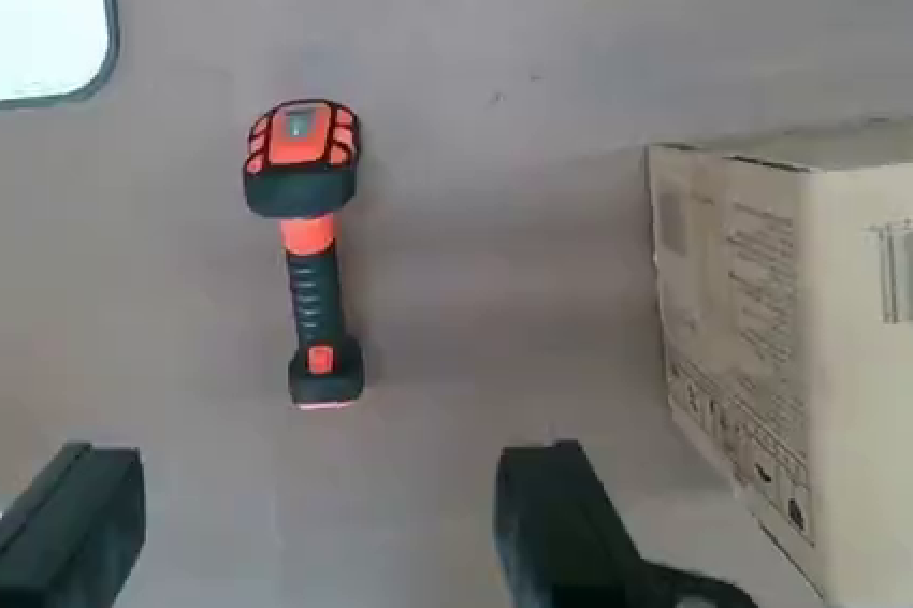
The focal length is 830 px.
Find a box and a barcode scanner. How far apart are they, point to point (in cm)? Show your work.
Box: at (860, 280), depth ≈ 34.8 cm
Barcode scanner: at (308, 140), depth ≈ 49.6 cm
Offset in the image plane ≈ 25.5 cm
Depth offset = 49.6 - 34.8 = 14.8 cm
Straight-line distance = sqrt(offset in the image plane^2 + depth offset^2) = sqrt(25.5^2 + 14.8^2) = 29.5 cm
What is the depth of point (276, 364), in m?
0.601
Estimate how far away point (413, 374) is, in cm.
59.9
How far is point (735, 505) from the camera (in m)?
0.605
